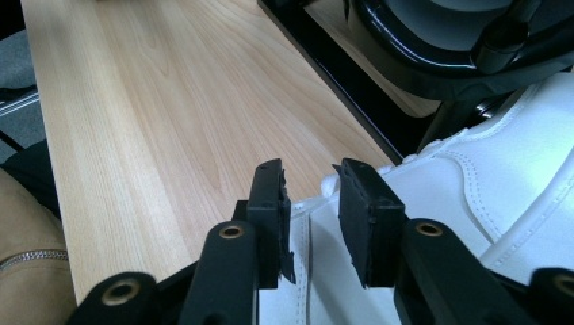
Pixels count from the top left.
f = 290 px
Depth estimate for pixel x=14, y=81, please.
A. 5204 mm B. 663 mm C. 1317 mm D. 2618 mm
C
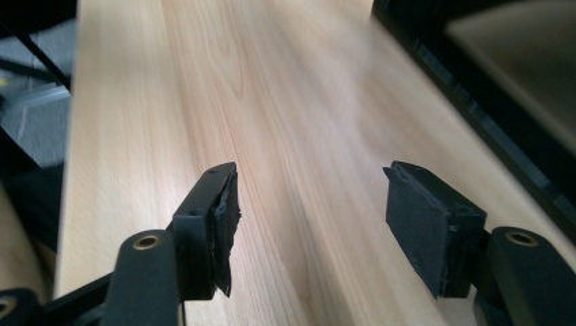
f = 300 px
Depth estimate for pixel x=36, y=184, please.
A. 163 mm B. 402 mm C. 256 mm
C
